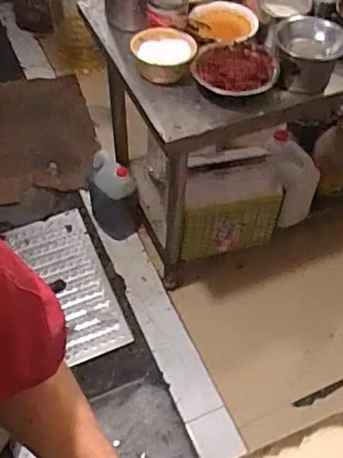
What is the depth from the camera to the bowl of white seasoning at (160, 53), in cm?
122.3
